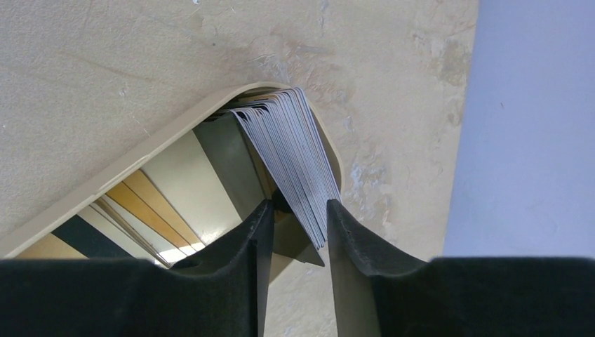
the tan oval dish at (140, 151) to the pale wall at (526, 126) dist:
35 centimeters
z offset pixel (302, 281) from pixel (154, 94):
9 centimeters
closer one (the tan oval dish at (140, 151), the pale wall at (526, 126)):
The tan oval dish
